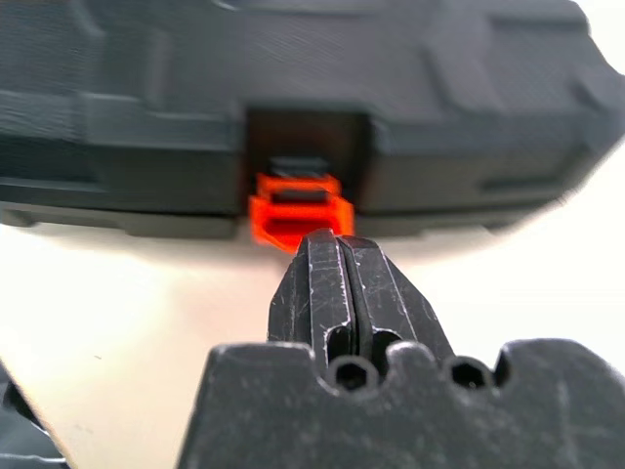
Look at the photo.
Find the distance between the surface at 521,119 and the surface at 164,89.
10.5 centimetres
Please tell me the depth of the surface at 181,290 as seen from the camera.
13.3 centimetres
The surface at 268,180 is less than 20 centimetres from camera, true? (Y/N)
Y
